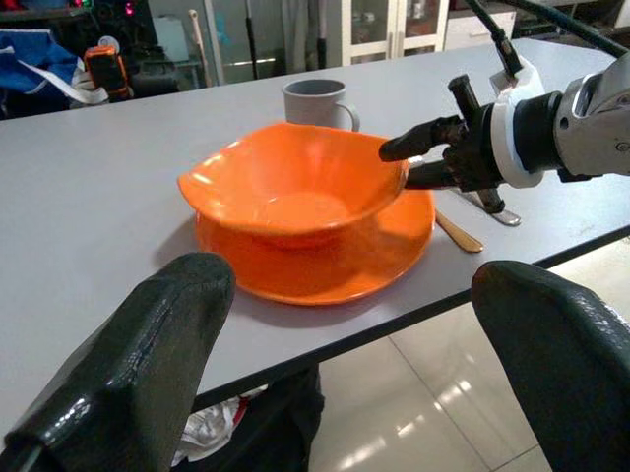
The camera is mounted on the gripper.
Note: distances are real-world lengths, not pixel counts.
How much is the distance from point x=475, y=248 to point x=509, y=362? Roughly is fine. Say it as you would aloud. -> Two hundred sixty-six millimetres.
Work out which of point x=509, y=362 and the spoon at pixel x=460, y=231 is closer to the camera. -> Point x=509, y=362.
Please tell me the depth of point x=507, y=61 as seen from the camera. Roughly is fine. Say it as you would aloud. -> Two hundred seventy-four millimetres.
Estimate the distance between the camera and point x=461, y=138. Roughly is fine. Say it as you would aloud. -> Two hundred seventy-four millimetres.
